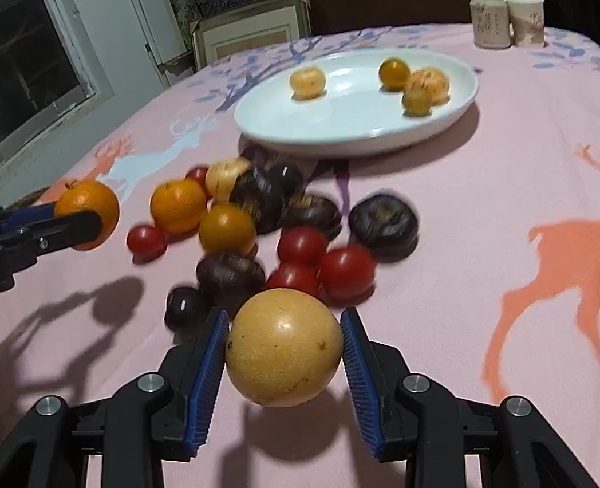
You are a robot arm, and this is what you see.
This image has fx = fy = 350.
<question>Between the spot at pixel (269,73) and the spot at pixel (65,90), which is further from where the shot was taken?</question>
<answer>The spot at pixel (65,90)</answer>
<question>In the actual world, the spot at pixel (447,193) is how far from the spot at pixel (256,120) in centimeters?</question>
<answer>Around 22.2 centimetres</answer>
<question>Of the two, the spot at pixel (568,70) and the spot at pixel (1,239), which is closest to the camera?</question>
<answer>The spot at pixel (1,239)</answer>
